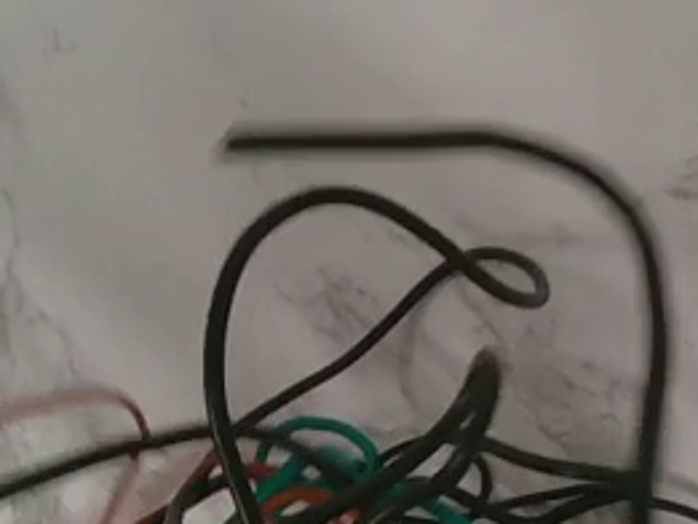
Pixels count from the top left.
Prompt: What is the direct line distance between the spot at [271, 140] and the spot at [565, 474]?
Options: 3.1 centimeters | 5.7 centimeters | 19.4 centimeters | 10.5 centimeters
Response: 10.5 centimeters

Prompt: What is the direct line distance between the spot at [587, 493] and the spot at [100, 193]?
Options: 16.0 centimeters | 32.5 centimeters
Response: 16.0 centimeters

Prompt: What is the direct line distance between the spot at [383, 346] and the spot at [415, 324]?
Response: 0.9 centimeters

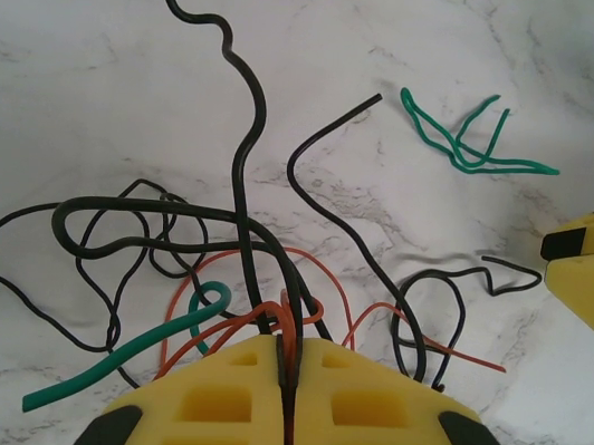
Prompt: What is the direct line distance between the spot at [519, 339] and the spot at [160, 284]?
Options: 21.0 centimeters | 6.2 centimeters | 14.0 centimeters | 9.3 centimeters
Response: 21.0 centimeters

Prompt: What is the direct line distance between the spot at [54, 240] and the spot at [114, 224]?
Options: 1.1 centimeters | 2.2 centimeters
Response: 2.2 centimeters

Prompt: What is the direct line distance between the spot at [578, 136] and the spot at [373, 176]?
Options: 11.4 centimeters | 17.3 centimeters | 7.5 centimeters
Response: 17.3 centimeters

